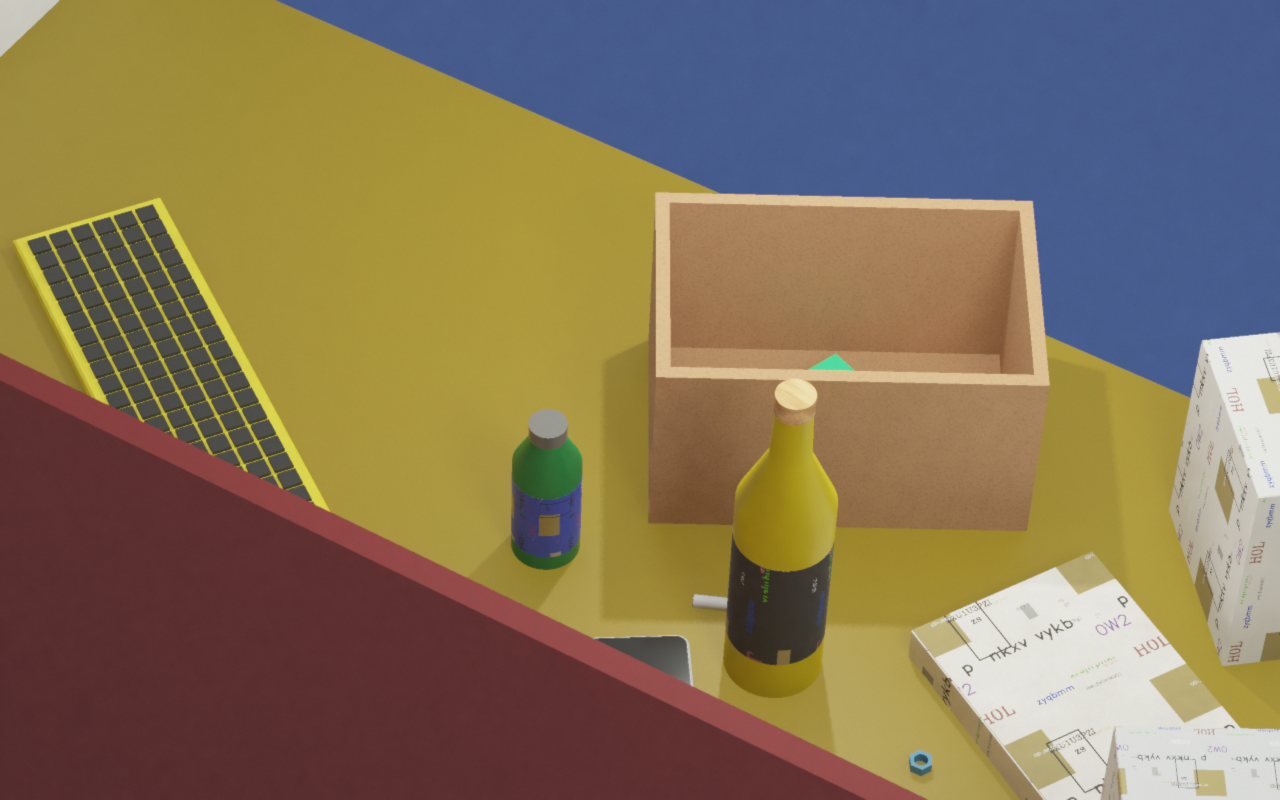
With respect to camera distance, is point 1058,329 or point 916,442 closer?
point 916,442

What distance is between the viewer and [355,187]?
3459mm

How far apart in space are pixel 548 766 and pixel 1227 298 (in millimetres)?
1930

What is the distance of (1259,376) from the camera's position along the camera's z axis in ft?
10.074

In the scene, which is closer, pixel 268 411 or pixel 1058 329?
pixel 268 411

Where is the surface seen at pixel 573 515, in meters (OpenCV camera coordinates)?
(-0.051, 0.089, 3.146)

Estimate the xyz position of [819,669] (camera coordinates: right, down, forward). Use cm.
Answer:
(13.8, 20.6, 311.2)

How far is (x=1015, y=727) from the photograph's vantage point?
9.997 ft

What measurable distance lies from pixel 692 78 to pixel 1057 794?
5.766 feet

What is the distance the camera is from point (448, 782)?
271.9 centimetres

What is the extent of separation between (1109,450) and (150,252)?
0.808 meters

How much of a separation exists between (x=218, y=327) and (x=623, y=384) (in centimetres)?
33.4

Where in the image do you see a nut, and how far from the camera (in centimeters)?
(922, 758), 306.0 centimeters

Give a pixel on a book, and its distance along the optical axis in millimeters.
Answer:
(1059, 678), 3080 millimeters

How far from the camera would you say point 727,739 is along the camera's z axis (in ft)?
8.250

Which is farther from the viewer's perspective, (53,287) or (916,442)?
(53,287)

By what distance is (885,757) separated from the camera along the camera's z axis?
306.4 cm

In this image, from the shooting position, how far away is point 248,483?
2.635m

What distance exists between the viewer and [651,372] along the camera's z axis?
323.0 cm
